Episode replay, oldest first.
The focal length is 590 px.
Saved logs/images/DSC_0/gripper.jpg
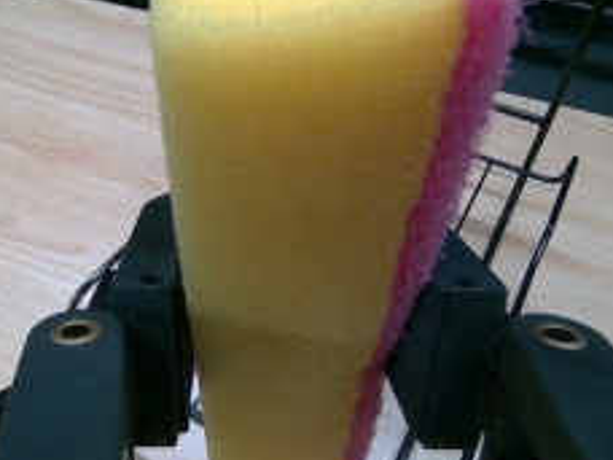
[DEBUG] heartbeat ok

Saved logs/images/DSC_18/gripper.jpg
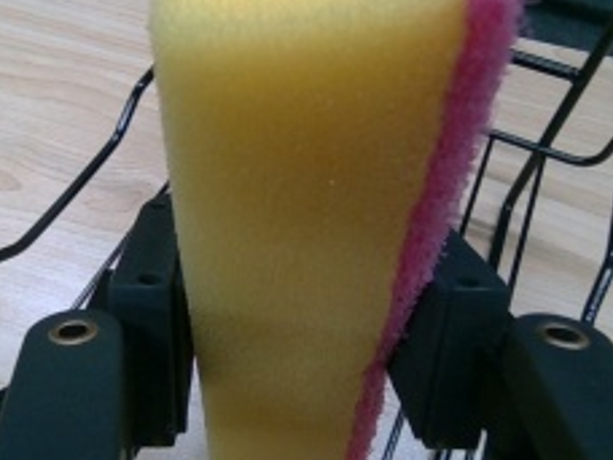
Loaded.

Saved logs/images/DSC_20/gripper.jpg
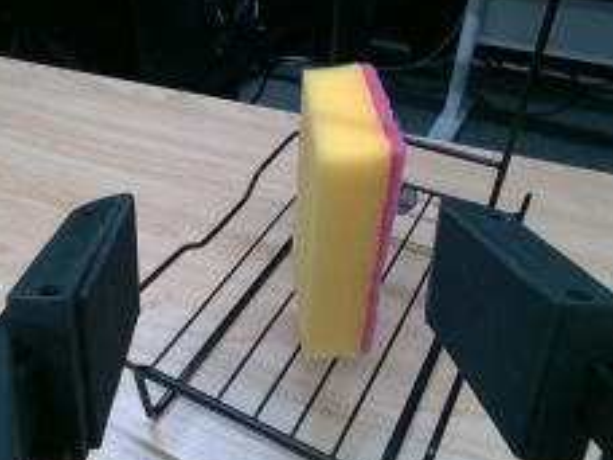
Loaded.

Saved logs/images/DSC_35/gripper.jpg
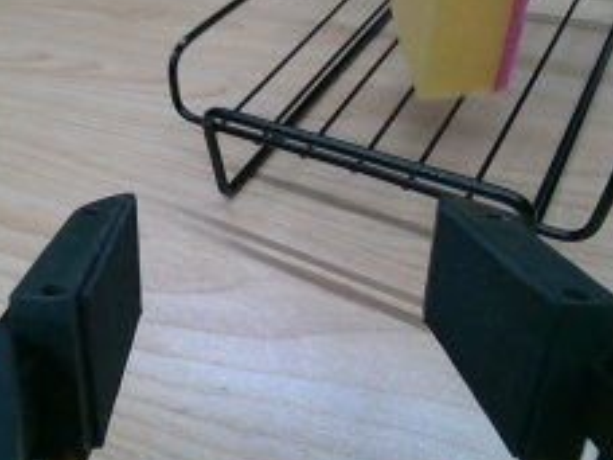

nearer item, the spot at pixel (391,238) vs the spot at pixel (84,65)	The spot at pixel (391,238).
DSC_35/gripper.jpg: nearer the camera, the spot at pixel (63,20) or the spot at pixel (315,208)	The spot at pixel (315,208).
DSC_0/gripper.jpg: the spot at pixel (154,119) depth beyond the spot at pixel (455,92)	31.9 cm.
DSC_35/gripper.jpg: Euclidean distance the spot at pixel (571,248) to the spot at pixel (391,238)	5.8 cm.
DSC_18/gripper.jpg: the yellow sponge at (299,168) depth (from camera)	5.8 cm.
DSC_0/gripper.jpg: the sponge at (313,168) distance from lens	5.8 cm.
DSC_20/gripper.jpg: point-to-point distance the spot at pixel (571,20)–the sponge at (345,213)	147.7 cm.
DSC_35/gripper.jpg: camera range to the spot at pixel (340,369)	17.9 cm.
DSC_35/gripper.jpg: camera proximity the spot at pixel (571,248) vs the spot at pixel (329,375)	The spot at pixel (329,375).
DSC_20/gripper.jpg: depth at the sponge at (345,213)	21.2 cm.
